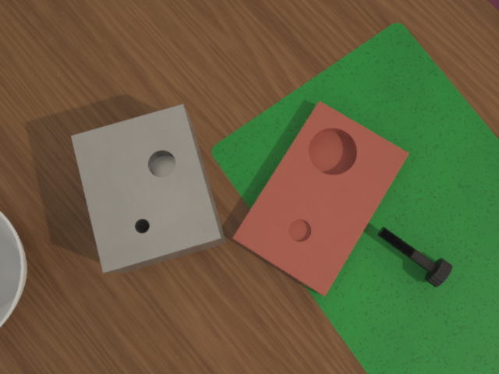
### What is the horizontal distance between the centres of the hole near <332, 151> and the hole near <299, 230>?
78 millimetres

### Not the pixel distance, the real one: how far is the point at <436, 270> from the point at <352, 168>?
111 millimetres

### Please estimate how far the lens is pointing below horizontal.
80°

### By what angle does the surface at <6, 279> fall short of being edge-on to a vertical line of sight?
90°

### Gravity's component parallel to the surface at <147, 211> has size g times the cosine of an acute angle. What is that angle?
90°

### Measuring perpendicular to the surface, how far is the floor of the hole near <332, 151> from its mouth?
12 millimetres

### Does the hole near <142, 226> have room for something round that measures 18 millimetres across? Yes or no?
no

